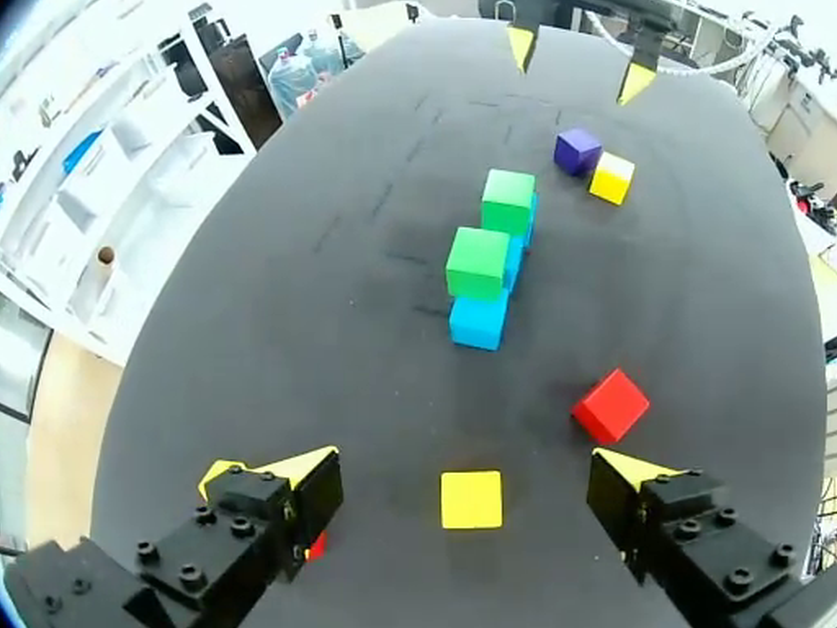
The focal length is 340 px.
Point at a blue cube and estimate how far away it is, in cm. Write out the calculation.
Position in the image: (474, 321)
Endpoints: (452, 312), (504, 321)
Span in the image = √((504 - 452)² + (321 - 312)²) = 53 px
Actual span ≈ 3.0 cm
Distance from the camera = focal length · actual span / span in the image = 340 · 3.0 / 53 = 19.2 cm
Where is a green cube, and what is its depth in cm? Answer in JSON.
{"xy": [474, 270], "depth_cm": 17.8}
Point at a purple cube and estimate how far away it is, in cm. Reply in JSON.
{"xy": [576, 152], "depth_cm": 26.2}
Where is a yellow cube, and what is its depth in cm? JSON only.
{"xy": [471, 496], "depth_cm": 16.1}
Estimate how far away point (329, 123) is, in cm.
34.5
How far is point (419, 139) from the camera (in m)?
0.32
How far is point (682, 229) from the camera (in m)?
0.26
